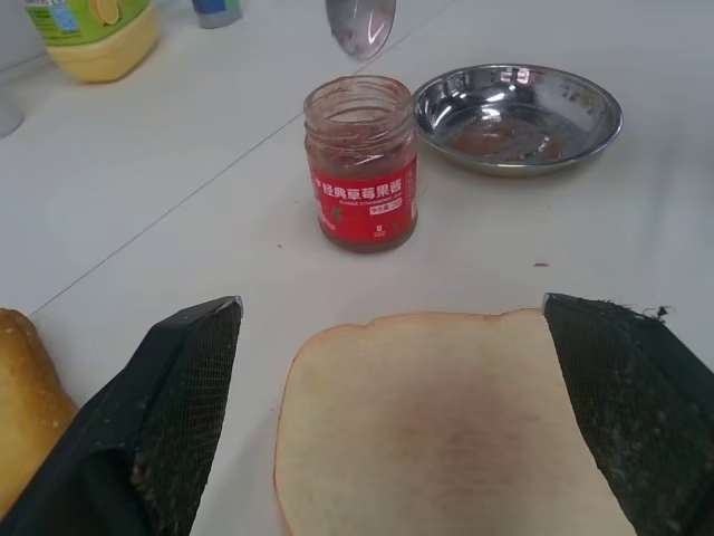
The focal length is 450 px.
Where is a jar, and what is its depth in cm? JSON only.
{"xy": [360, 136], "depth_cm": 19.6}
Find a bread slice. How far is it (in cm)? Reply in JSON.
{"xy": [427, 424], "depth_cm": 16.4}
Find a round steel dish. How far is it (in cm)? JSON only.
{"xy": [502, 120], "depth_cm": 32.8}
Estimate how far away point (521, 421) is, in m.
0.16
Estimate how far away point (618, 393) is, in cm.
7.4
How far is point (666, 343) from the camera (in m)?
0.07
